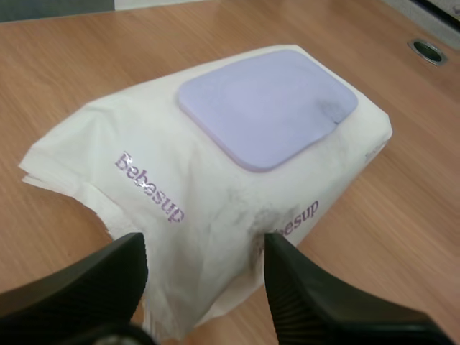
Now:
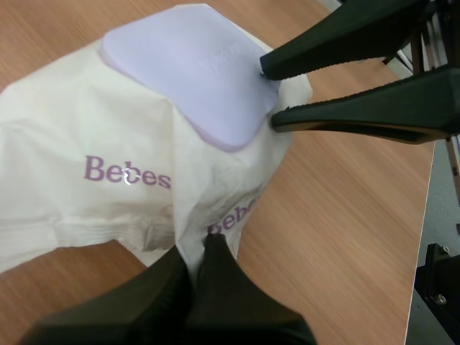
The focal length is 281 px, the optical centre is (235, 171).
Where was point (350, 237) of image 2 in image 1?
[427, 260]
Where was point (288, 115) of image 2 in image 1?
moved
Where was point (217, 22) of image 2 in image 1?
[280, 58]
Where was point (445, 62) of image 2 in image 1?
out of view
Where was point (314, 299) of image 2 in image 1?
hidden
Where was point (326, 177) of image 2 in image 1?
[398, 195]
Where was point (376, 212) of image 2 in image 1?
out of view
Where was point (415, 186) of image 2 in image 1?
out of view
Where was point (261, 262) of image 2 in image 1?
hidden
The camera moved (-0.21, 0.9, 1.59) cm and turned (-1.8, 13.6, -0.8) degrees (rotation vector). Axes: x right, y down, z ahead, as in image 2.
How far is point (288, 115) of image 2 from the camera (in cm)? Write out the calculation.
Match in image 1: it moved, so can't triangulate
Estimated depth: about 12.9 cm
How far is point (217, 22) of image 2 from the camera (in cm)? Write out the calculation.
Match in image 1: (280, 58)
Lens distortion: small
With the camera's turn undone = (280, 58) rotated by (1.8, -13.6, 0.8) degrees = (215, 49)
Disparity in y = 49 - 22 = 27 px
Pixels from centre = 49 - 171 = -122 px
Depth = (focal length * move down - pixels from centre * move ahead) / disparity = (281 * 0.9 - (-122) * 1.59) / 27 = (252.9 - (-193.98)) / 27 = 446.88 / 27 = 16.6 cm
